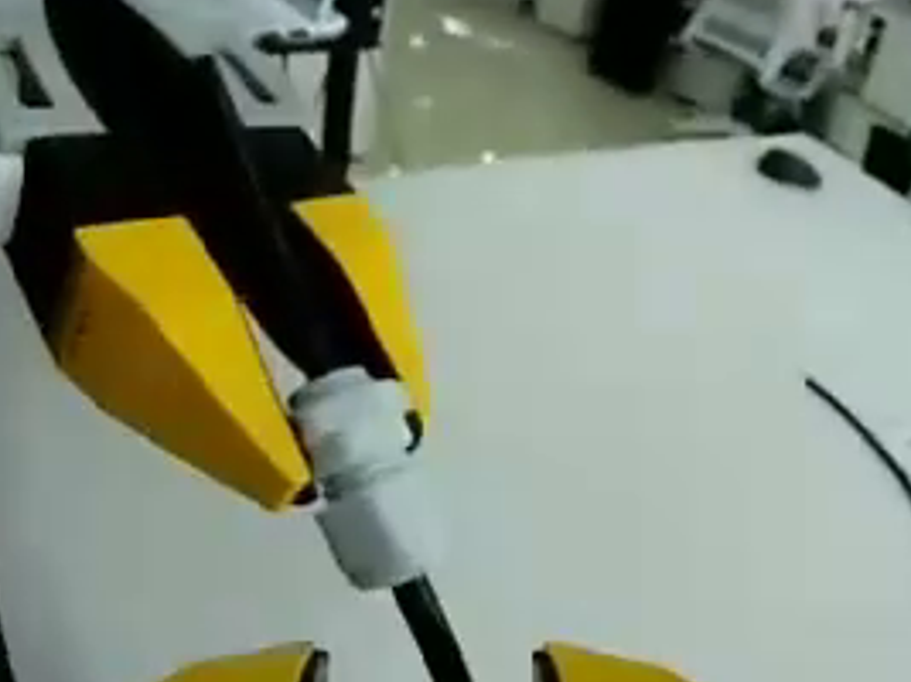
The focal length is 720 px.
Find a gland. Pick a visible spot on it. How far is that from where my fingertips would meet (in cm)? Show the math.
Where the fingertips would meet: pixel (421, 633), depth ≈ 12.5 cm
Gland: pixel (363, 465), depth ≈ 10.3 cm
Ahead = object depth − fingertip depth = 10.3 − 12.5 = -2.2 cm
Right of the fingertips ≈ -0.9 cm
Down from the fingertips ≈ -3.8 cm
Straight-line distance = √(ahead² + right² + down²) = √((-2.2)² + (-0.9)² + (-3.8)²) = 4.5 cm
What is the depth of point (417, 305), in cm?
52.3
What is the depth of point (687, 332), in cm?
54.5
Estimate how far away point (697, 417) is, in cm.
46.8
